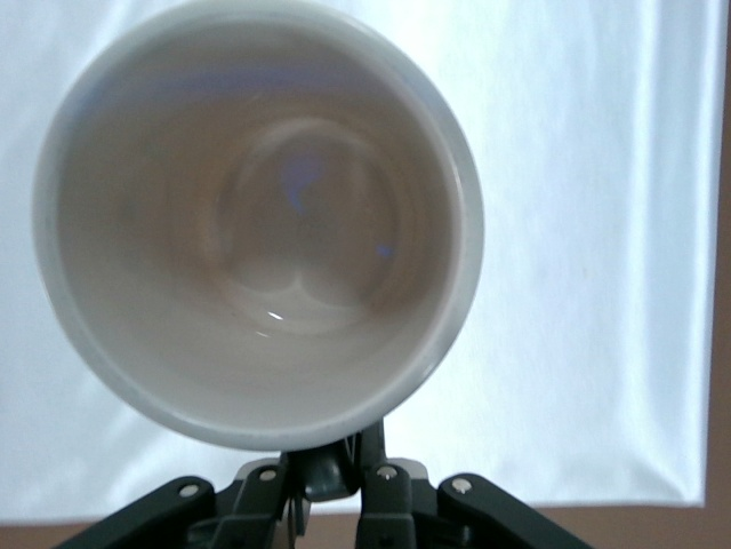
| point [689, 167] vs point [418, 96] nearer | point [418, 96] |
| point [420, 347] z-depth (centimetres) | 12.2 |
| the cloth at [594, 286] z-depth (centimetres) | 27.5 |
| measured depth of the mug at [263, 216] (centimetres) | 17.2 |
